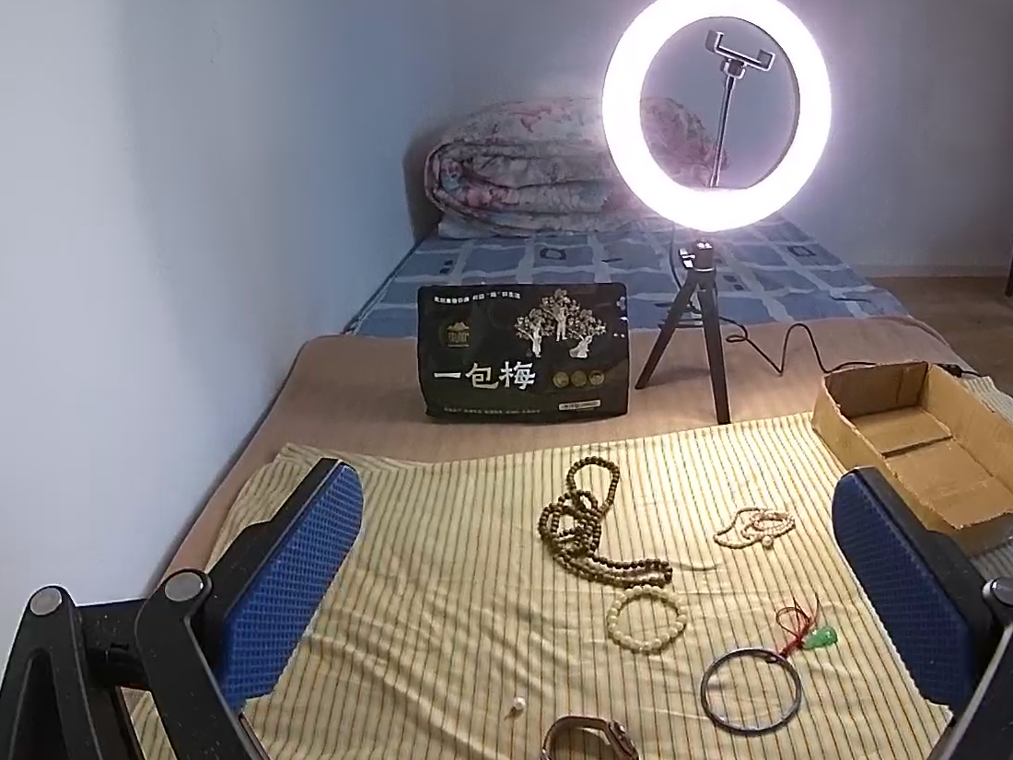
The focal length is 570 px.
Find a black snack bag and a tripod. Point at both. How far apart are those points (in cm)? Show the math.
Black snack bag: pixel (524, 352), depth ≈ 62.0 cm
Tripod: pixel (700, 259), depth ≈ 61.7 cm
Difference across the image ≈ 21.9 cm
Depth difference = 62.0 − 61.7 = 0.3 cm
Distance = √(difference across the image² + depth difference²) = √(21.9² + 0.3²) = 21.9 cm
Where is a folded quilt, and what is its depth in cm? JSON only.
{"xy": [518, 168], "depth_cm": 133.3}
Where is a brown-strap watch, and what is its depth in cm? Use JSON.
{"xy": [588, 745], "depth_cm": 28.0}
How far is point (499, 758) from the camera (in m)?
0.27
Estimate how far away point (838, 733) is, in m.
0.27
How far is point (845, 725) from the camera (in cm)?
27.1
